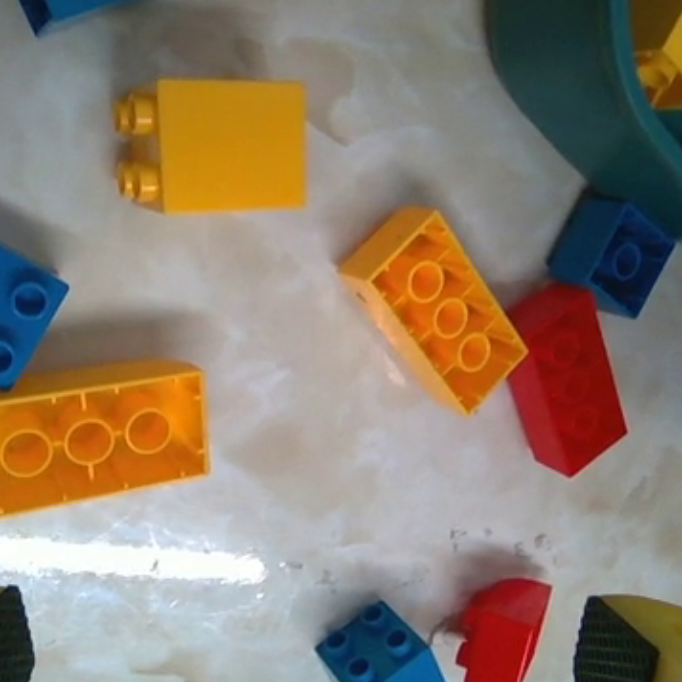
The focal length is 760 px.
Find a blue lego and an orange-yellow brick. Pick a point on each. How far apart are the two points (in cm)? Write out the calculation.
Blue lego: pixel (384, 671), depth ≈ 25.4 cm
Orange-yellow brick: pixel (414, 278), depth ≈ 23.9 cm
Gap across the image ≈ 13.1 cm
Depth gap = 25.4 − 23.9 = 1.5 cm
Straight-line distance = √(gap across the image² + depth gap²) = √(13.1² + 1.5²) = 13.2 cm
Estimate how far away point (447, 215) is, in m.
0.256
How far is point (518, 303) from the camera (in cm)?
27.4
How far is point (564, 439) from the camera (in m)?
0.275
